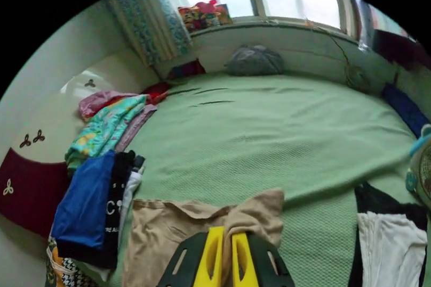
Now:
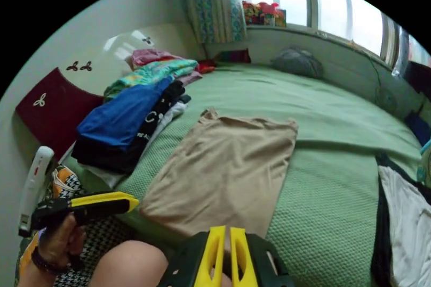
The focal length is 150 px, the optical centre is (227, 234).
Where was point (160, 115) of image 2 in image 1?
[118, 202]
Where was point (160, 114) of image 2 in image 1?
[118, 201]
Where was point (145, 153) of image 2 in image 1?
[121, 243]
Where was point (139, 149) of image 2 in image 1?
[114, 243]
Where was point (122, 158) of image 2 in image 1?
[104, 255]
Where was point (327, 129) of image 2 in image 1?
[297, 168]
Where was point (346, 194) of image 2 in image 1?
[316, 268]
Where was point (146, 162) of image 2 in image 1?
[125, 255]
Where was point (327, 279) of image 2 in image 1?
out of view
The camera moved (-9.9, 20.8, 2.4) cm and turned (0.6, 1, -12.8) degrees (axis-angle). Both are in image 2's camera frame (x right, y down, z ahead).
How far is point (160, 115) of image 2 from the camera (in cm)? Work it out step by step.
Match in image 1: (118, 202)
Lens distortion: too large to triangulate
Depth by eye ≈ 35.7 cm
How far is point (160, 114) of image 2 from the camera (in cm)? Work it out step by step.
Match in image 1: (118, 201)
Lens distortion: too large to triangulate
Depth by eye ≈ 35.7 cm
